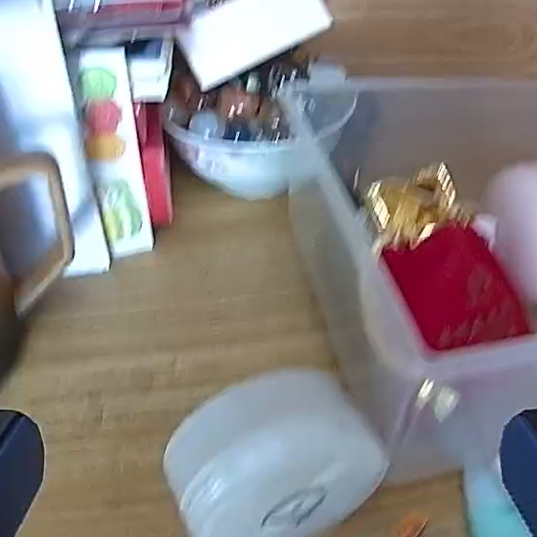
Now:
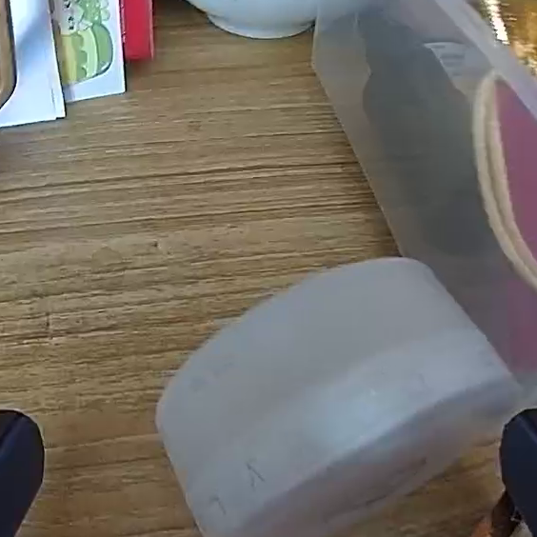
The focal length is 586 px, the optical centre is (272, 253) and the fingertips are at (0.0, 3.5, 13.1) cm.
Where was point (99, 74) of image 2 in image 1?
[133, 235]
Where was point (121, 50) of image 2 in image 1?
[148, 218]
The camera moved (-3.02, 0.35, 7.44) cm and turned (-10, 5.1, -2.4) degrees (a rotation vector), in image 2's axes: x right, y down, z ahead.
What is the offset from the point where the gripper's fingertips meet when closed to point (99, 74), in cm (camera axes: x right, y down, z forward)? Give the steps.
Match in image 1: (133, 235)
Lens distortion: too large to triangulate
Estimated depth ≈ 20.0 cm
Right of the camera ≈ -6.3 cm
Down from the camera ≈ -6.5 cm
From the fingertips = (right, down, depth) - fingertips = (-6.3, -6.5, 20.0) - (0.0, 3.5, 13.1) = (-6.3, -10.0, 6.9) cm
Is that point where the fingertips would close? no
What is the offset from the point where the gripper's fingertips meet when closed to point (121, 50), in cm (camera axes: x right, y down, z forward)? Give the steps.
Match in image 1: (148, 218)
Lens distortion: too large to triangulate
Estimated depth ≈ 19.5 cm
Right of the camera ≈ -5.4 cm
Down from the camera ≈ -7.2 cm
From the fingertips = (right, down, depth) - fingertips = (-5.4, -7.2, 19.5) - (0.0, 3.5, 13.1) = (-5.4, -10.7, 6.4) cm
Is that point where the fingertips would close? no
